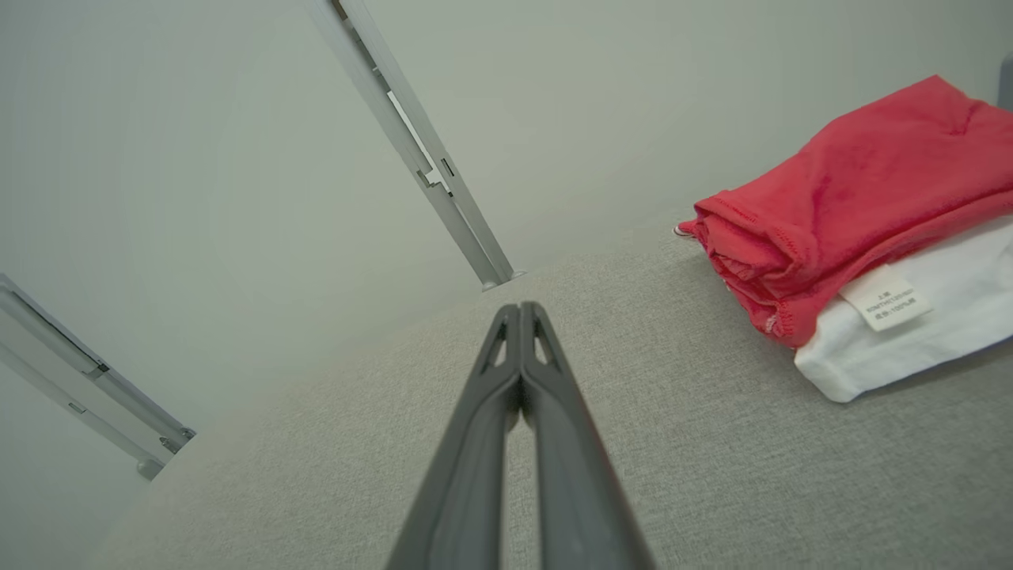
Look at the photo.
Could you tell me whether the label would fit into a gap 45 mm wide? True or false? true
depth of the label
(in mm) 185 mm.
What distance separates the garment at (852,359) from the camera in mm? About 184 mm from the camera.
